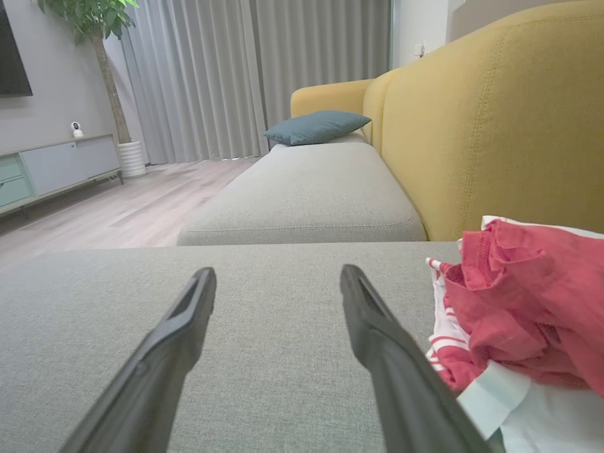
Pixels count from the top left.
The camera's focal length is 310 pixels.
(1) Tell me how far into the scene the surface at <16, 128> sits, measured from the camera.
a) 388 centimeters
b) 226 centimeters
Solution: b) 226 centimeters
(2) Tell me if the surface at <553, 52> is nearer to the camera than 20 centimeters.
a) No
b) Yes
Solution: a) No
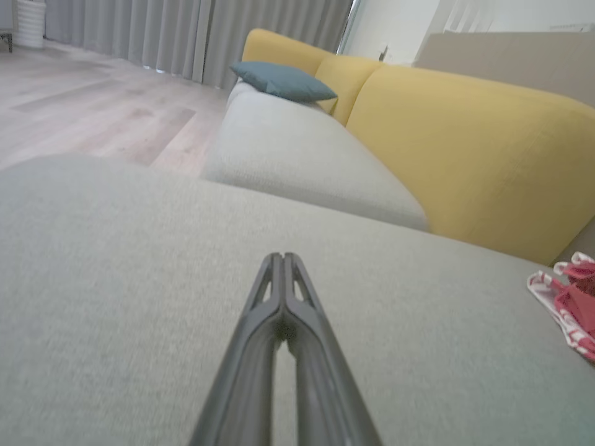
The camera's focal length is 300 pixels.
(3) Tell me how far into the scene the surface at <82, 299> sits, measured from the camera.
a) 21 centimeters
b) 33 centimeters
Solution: a) 21 centimeters
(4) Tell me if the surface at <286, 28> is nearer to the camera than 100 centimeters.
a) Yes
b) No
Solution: b) No
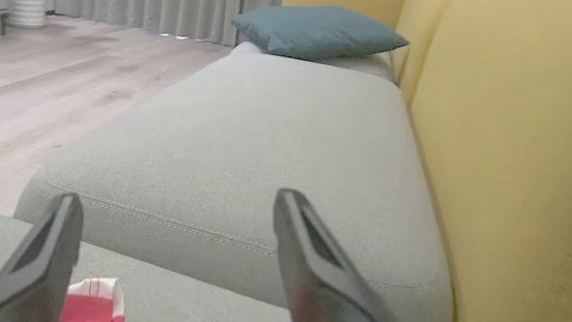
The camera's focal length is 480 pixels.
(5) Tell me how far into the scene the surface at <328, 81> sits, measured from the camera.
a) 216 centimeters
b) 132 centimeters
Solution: b) 132 centimeters
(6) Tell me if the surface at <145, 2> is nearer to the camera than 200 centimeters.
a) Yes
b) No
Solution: b) No
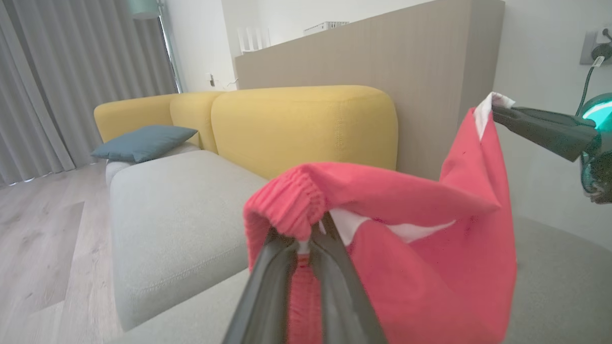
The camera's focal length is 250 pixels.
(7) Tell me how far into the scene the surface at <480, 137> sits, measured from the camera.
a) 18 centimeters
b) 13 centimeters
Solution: a) 18 centimeters
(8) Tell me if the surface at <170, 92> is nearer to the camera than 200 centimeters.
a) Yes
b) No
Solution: b) No
